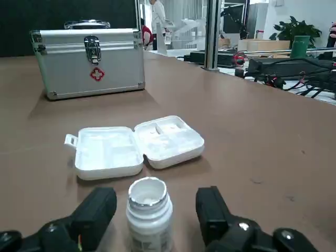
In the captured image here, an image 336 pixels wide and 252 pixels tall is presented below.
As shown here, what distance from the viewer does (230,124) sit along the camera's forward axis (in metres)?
0.36

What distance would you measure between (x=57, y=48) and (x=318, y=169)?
1.743 ft

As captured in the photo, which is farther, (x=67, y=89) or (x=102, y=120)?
(x=67, y=89)

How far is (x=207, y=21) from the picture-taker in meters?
0.76

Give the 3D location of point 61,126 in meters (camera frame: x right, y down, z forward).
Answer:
(-0.196, -0.002, 0.364)

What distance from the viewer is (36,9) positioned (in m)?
1.39

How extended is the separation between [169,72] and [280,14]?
155.80 inches

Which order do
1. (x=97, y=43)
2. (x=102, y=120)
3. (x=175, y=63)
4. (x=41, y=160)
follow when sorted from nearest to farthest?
(x=41, y=160)
(x=102, y=120)
(x=97, y=43)
(x=175, y=63)

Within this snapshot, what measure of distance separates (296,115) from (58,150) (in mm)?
420

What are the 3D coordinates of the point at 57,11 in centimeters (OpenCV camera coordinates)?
(-79.6, -83.0, 143.5)

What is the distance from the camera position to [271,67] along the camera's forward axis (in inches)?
25.60

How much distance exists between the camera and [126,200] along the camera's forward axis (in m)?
0.20

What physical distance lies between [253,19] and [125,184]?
5.58m

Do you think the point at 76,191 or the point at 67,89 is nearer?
the point at 76,191

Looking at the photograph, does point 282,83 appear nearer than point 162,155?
No

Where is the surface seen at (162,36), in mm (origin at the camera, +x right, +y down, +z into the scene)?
(-51, -657, 1449)

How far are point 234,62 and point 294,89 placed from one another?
38.0 centimetres

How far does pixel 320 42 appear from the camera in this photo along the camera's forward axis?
3149 mm

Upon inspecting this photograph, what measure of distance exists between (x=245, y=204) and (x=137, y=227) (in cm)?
11.2

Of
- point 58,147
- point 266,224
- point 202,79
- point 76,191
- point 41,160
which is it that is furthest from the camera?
point 202,79

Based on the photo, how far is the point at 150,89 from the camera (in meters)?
0.59

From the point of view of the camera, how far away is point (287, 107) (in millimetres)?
428

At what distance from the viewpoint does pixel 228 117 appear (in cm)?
38.9
